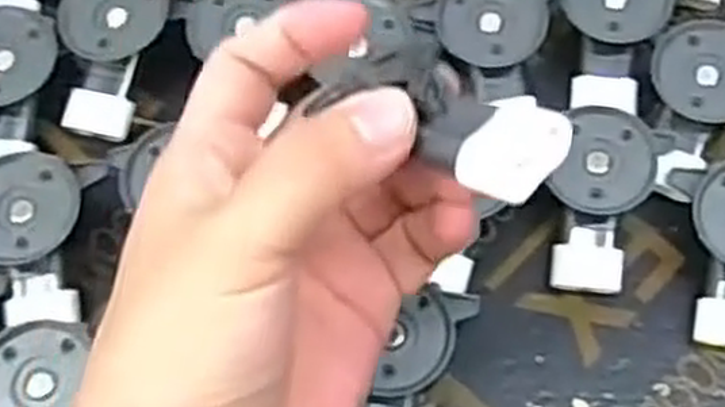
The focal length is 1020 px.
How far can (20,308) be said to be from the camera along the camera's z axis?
15.00 inches

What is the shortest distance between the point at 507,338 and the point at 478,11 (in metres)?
0.130

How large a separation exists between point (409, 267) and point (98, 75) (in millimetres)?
182

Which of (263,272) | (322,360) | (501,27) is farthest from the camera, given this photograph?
(501,27)

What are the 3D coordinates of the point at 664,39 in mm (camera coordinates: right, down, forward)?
(118, -64, 392)

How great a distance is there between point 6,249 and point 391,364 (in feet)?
0.480

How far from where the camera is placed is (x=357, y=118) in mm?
244

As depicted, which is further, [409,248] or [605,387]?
[605,387]

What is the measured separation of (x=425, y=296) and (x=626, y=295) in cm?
8.1

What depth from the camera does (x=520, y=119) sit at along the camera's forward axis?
0.790ft

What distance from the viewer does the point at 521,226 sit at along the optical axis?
15.48 inches

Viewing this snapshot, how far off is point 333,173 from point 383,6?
0.590 ft

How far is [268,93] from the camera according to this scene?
0.973ft

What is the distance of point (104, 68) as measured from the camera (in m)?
0.414

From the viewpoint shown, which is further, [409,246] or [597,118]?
[597,118]

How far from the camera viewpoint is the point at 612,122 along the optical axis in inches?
14.86

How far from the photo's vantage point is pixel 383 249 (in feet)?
0.965

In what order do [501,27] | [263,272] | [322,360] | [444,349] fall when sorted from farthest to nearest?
[501,27], [444,349], [322,360], [263,272]

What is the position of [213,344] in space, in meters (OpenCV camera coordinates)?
(-0.034, 0.032, 0.237)

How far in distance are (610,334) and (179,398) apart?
0.192 metres

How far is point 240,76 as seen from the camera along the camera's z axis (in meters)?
0.294

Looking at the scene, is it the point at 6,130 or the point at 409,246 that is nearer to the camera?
the point at 409,246

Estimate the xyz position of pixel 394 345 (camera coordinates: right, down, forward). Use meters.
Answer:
(0.011, 0.049, 0.352)
